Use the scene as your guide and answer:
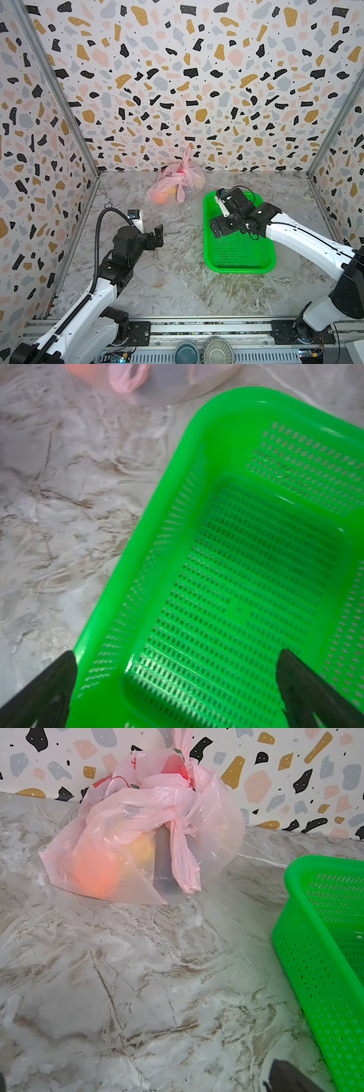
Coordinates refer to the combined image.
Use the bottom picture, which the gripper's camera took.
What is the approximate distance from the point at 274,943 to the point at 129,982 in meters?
0.206

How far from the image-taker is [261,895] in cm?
46.0

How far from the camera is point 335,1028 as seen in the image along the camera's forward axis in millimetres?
282

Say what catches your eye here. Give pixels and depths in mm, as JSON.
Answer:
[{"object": "bench", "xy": [50, 1007], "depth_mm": 239}]

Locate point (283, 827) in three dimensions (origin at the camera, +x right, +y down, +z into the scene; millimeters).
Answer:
(220, -170, 669)

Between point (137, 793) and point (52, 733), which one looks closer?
point (137, 793)

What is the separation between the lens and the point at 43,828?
392 millimetres

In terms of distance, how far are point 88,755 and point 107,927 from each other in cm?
30.0

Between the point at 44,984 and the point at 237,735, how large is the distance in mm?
486

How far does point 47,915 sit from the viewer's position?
0.992 ft

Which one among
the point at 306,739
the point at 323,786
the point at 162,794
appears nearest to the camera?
the point at 162,794

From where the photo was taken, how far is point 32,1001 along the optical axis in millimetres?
236

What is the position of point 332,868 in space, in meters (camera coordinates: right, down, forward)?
(0.186, -0.047, 0.383)

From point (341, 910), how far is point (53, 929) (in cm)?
40.3

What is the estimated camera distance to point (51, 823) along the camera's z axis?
40.6cm

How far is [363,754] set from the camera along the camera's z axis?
59.2cm

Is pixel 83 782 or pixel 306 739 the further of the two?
pixel 306 739

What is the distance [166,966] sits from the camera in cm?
31.5
